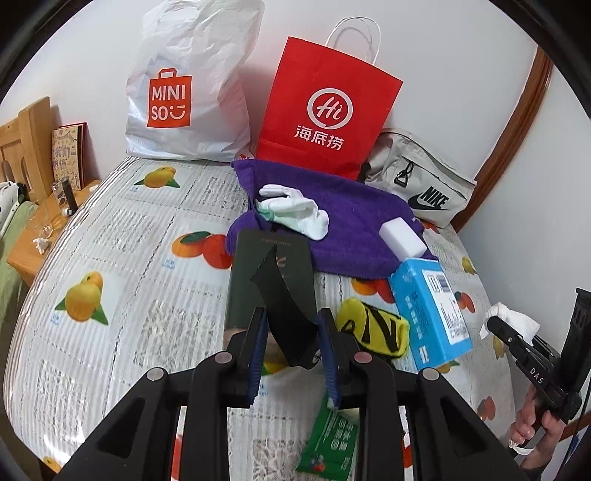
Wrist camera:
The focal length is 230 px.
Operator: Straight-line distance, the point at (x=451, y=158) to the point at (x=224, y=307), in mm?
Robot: roughly 739 mm
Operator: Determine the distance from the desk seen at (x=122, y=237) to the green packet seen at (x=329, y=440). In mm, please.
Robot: roughly 337 mm
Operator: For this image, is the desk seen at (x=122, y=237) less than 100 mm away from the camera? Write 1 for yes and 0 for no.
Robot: 0
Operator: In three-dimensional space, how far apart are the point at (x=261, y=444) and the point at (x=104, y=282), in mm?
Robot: roughly 237 mm
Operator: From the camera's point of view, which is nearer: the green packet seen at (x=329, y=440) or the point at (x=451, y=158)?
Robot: the green packet seen at (x=329, y=440)
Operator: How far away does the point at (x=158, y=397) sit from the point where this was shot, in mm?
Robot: roughly 52 mm
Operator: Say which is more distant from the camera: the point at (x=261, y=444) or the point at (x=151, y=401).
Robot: the point at (x=261, y=444)
